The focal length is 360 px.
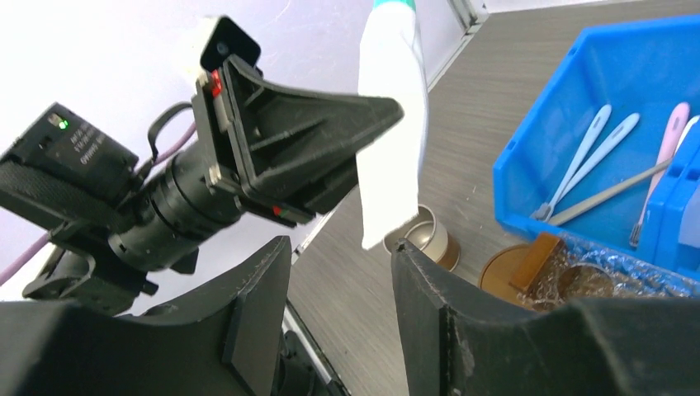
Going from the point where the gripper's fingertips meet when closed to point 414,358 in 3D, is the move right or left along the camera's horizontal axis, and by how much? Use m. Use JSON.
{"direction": "right", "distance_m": 0.022}

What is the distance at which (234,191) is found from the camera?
0.185m

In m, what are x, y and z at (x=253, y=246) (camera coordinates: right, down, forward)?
(-0.197, 0.093, 0.760)

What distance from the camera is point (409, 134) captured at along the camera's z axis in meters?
0.166

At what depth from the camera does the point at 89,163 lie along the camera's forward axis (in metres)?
0.203

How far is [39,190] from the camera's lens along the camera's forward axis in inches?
7.60

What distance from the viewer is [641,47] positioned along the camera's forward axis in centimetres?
37.7

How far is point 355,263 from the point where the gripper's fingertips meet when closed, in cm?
46.6

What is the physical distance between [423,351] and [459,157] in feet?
1.750

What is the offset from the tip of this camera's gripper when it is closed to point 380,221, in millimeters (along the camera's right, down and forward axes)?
(19, -9, 14)

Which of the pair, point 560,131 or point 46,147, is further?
point 560,131

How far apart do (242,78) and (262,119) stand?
3.2cm

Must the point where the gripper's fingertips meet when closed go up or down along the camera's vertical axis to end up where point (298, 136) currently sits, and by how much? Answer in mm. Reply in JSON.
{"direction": "up", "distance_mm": 53}

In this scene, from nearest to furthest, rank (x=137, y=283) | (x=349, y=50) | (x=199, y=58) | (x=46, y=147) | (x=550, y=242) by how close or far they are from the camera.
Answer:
1. (x=46, y=147)
2. (x=199, y=58)
3. (x=137, y=283)
4. (x=550, y=242)
5. (x=349, y=50)

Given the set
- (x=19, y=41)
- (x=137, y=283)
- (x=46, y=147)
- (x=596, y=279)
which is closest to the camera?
(x=46, y=147)

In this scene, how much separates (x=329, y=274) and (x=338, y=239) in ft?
0.230

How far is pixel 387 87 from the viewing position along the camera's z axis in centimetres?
18.1

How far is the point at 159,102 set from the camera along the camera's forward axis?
58.5 centimetres

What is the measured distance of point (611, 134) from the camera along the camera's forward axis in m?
0.426

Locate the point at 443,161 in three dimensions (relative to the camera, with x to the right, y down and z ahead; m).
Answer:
(0.166, -0.070, 0.603)

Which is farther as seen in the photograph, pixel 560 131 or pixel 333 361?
pixel 333 361

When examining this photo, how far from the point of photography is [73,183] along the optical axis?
199 millimetres

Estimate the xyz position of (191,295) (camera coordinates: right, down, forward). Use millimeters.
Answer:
(-38, 23, 88)

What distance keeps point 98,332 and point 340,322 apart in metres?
0.546

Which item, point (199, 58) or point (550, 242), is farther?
point (550, 242)

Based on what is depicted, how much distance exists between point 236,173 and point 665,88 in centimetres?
48.0

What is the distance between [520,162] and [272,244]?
1.136ft
